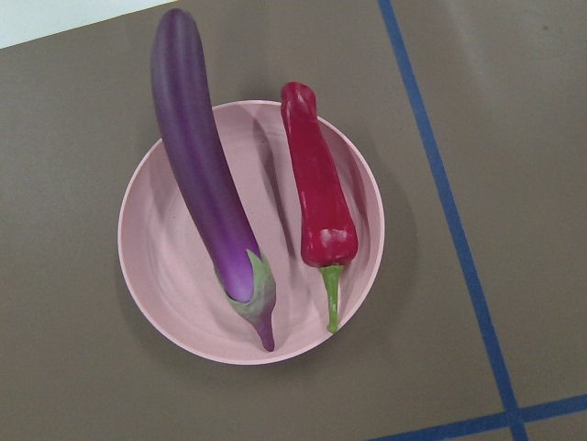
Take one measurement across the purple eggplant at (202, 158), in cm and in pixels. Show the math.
Real size ≈ 22.4 cm
Edges: (160, 20), (253, 326)
Apparent size = √((253 − 160)² + (326 − 20)²) = 320 px
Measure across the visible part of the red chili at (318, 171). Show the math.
Real size ≈ 15.8 cm
Edges: (306, 85), (337, 304)
Apparent size = √((337 − 306)² + (304 − 85)²) = 221 px
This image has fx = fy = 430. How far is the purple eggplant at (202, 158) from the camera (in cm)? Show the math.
Depth = focal length × real size ÷ apparent size = 430 × 22.4 ÷ 320 = 30.1 cm
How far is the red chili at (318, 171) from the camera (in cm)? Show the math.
Depth = focal length × real size ÷ apparent size = 430 × 15.8 ÷ 221 = 30.7 cm
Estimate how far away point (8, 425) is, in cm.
33.0
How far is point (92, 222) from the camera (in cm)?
35.7
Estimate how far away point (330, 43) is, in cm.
36.5
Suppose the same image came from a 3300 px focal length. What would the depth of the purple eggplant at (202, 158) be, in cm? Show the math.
Depth = focal length × real size ÷ apparent size = 3300 × 22.4 ÷ 320 = 231.0 cm
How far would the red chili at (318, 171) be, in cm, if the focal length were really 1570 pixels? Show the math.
Depth = focal length × real size ÷ apparent size = 1570 × 15.8 ÷ 221 = 112.2 cm
